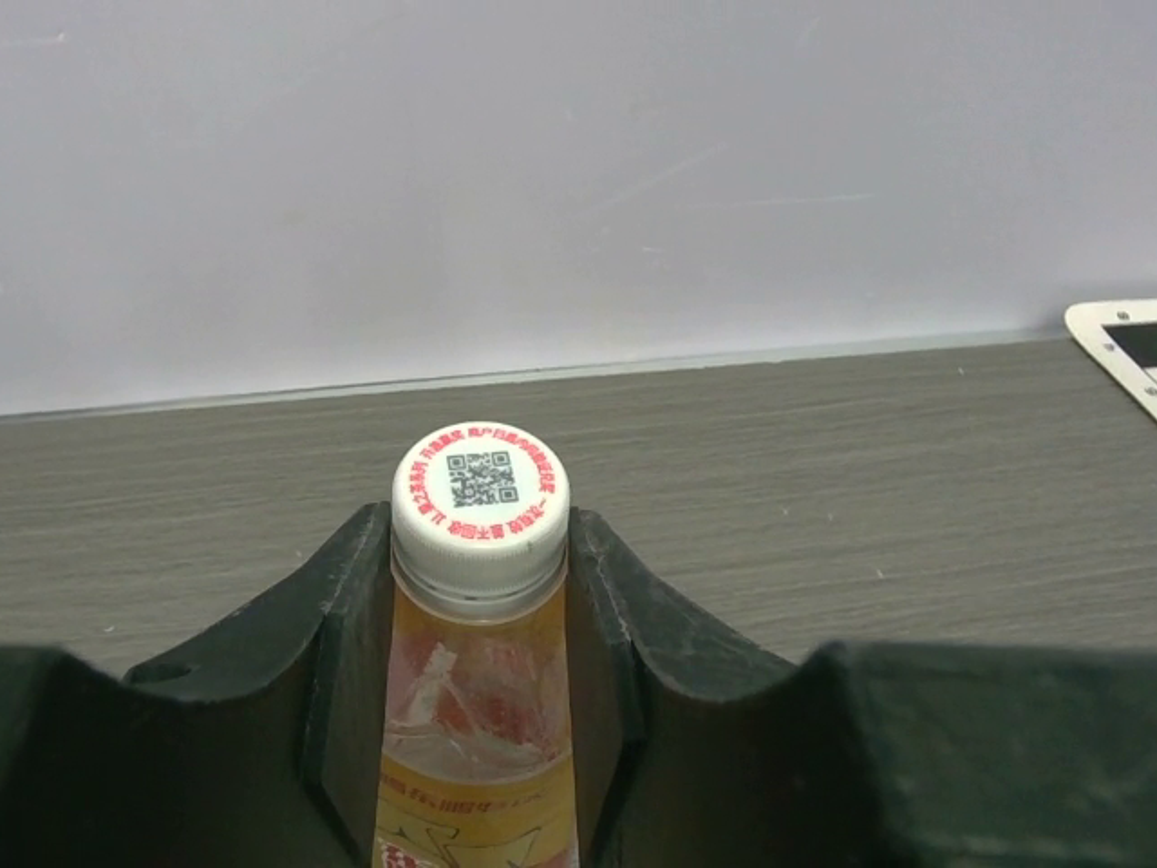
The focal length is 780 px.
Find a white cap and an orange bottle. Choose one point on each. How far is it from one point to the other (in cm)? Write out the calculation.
White cap: pixel (481, 483), depth: about 13.2 cm
Orange bottle: pixel (476, 778), depth: about 15.4 cm
Gap across the image: about 6.0 cm
Depth gap = 15.4 - 13.2 = 2.2 cm
Straight-line distance = sqrt(gap across the image^2 + depth gap^2) = sqrt(6.0^2 + 2.2^2) = 6.4 cm
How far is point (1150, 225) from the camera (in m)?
0.444
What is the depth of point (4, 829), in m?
0.035
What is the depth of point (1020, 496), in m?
0.377
